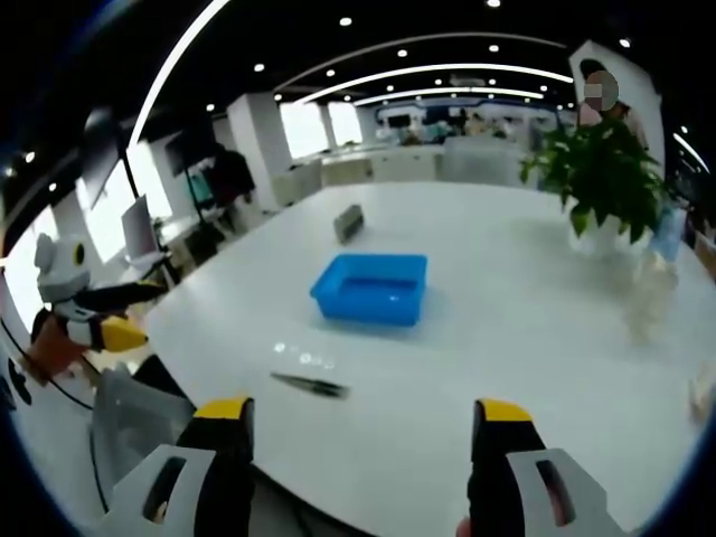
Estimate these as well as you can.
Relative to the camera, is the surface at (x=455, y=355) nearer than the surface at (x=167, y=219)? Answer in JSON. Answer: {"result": true}
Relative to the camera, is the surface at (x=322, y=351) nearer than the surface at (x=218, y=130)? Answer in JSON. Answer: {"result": true}
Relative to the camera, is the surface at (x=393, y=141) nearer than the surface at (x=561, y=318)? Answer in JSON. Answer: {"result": false}
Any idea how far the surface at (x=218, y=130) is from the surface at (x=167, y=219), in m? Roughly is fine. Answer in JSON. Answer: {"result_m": 2.1}
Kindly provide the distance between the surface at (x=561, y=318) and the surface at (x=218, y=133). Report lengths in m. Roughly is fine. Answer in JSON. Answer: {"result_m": 5.4}
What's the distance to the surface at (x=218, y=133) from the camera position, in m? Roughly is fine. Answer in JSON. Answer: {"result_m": 3.4}
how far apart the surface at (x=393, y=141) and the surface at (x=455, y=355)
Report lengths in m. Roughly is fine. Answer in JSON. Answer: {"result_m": 5.8}
